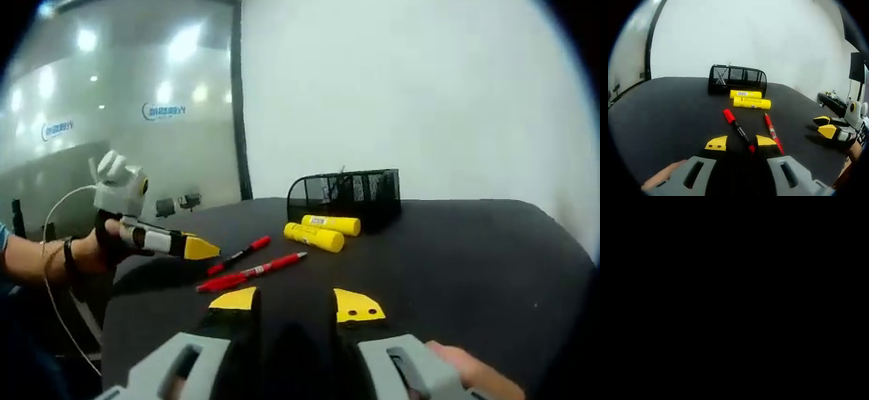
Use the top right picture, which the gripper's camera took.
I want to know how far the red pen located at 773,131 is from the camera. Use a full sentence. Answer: The z-distance from the camera to the red pen located at 773,131 is 159 mm.
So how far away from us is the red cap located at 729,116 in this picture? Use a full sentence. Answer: From the lens, the red cap located at 729,116 is about 193 mm away.
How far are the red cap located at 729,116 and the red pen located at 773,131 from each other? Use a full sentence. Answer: Going straight from the red cap located at 729,116 to the red pen located at 773,131 covers 102 mm.
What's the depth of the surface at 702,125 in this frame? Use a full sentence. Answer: Relative to the camera, the surface at 702,125 sits at a depth of 158 mm.
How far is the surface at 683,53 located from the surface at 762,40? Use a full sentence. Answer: The real-world distance between the surface at 683,53 and the surface at 762,40 is approximately 558 mm.
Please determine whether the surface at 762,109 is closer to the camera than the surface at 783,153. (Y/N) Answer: N.
